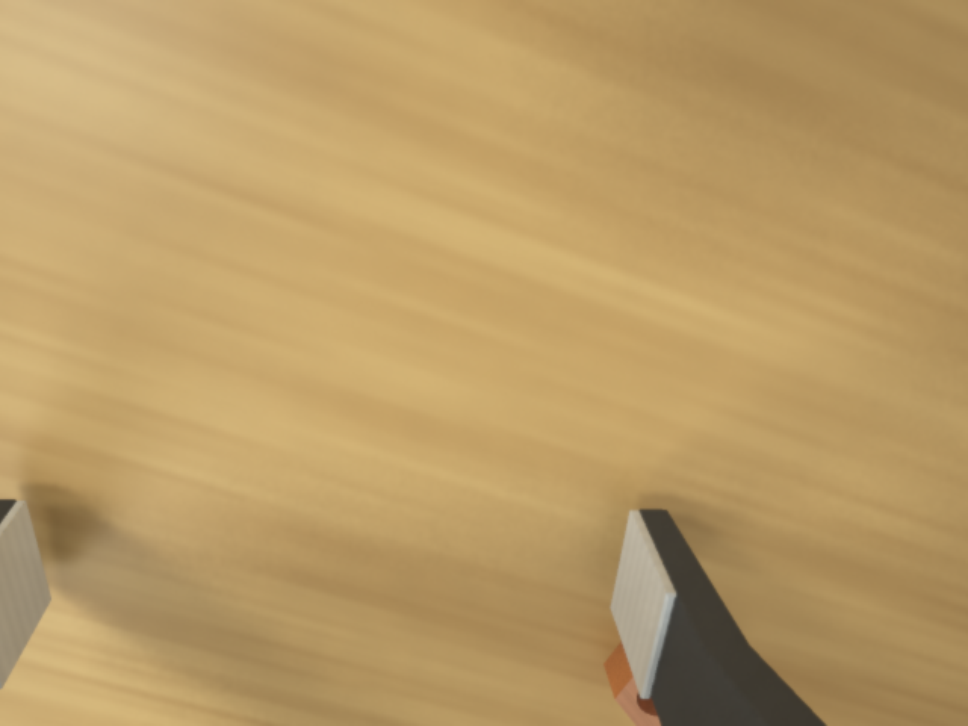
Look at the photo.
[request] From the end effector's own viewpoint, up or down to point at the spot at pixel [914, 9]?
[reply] up
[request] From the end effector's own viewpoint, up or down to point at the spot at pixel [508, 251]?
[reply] up
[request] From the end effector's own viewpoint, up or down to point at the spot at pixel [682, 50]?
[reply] up
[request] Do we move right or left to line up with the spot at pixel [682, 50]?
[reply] right
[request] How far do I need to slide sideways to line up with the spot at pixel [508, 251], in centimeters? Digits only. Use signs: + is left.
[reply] -2.8
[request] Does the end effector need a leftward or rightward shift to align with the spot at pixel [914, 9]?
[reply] right
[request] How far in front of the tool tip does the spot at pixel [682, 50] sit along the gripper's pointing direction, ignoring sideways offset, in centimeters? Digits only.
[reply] 0.9
